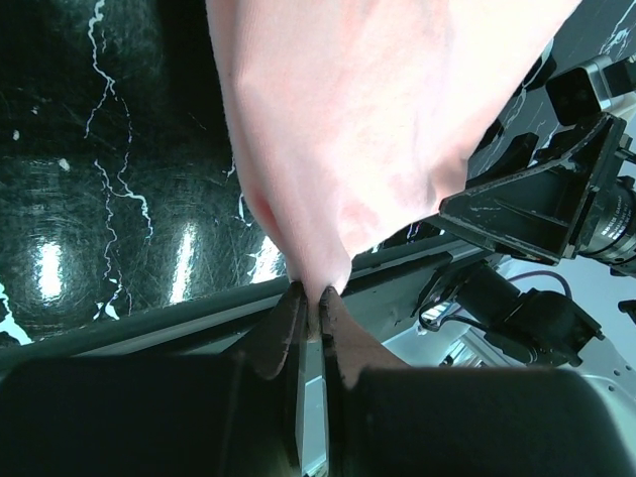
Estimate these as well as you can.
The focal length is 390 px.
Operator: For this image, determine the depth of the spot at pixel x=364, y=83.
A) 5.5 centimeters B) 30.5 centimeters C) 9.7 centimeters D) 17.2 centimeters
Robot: D) 17.2 centimeters
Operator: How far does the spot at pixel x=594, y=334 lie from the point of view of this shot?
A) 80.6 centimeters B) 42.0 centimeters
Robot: B) 42.0 centimeters
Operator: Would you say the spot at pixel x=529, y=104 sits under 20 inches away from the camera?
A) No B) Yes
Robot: B) Yes
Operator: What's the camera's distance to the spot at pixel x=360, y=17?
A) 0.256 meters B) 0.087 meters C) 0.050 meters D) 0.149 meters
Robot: D) 0.149 meters
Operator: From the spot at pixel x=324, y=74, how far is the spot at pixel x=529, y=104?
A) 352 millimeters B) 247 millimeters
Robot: B) 247 millimeters
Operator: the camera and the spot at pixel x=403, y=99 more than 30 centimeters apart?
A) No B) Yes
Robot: A) No
